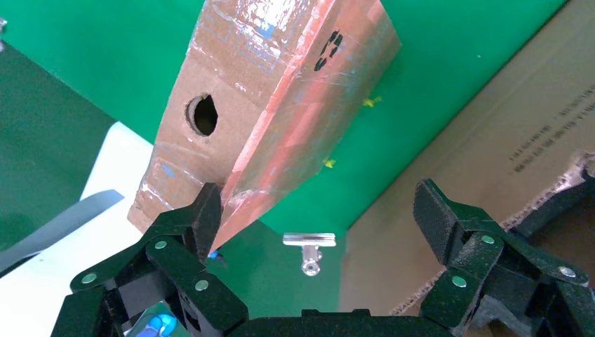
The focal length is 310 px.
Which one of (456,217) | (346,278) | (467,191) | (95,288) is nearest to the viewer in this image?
(95,288)

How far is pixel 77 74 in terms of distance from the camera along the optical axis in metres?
0.432

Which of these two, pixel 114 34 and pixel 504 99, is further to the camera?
pixel 114 34

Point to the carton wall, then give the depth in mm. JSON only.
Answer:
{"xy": [491, 140], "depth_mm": 244}

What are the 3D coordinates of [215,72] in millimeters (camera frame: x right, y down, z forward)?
(-38, -45, 137)

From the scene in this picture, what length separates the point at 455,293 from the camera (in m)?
0.077

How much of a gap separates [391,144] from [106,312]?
1.149ft

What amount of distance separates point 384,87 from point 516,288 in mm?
291

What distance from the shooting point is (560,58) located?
0.761 feet

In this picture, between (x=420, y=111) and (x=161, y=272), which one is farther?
(x=420, y=111)

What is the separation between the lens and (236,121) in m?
0.140

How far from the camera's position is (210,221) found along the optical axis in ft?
0.432

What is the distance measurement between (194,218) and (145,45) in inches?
14.36

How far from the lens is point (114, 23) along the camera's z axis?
38.6 centimetres

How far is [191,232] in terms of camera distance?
0.112 m

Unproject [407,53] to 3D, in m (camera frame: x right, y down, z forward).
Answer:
(0.117, -0.130, 0.332)

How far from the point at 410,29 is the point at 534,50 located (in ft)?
0.377

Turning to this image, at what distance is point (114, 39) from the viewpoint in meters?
0.397
